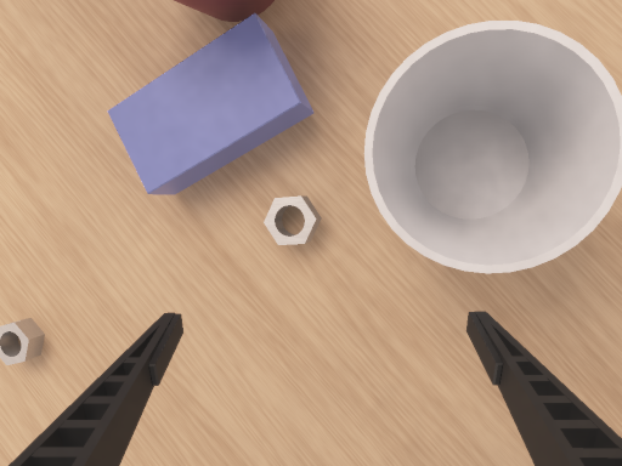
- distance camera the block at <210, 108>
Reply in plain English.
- Close to 25.1 cm.
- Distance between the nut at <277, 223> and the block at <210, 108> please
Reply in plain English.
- I get 7.0 cm.
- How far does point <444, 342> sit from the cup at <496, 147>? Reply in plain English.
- I'd say 10.5 cm.
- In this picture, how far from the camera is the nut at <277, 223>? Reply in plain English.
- It's 26.8 cm away.
